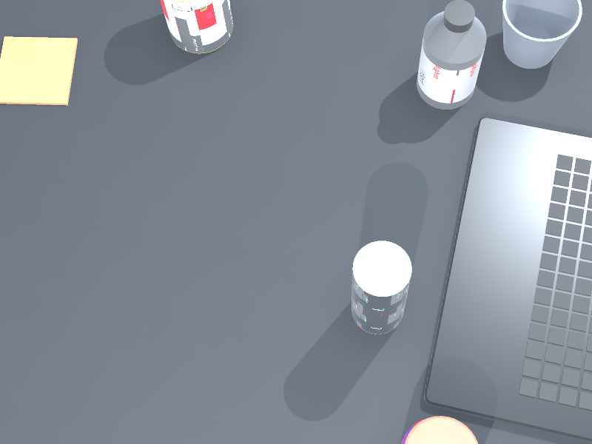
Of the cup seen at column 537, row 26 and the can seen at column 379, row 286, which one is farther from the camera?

the cup

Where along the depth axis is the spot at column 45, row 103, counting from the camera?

1111 mm

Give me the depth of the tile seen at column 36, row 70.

1126 mm

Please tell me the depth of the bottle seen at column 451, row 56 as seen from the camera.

995 mm

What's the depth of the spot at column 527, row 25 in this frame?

1120 mm

